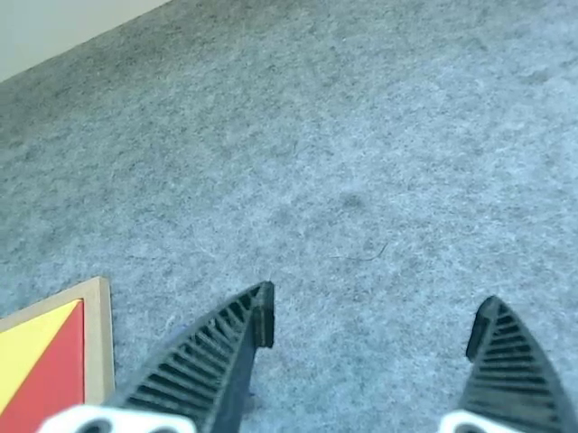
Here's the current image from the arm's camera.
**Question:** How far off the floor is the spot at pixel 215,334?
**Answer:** 85 mm

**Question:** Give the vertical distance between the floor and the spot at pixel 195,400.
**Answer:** 95 mm

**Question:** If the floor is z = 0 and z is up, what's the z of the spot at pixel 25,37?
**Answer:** 26 mm

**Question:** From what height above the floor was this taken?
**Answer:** 174 mm

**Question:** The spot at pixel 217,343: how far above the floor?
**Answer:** 86 mm

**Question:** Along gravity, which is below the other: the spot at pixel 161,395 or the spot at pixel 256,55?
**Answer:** the spot at pixel 256,55

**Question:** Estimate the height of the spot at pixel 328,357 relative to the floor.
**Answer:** 0 mm

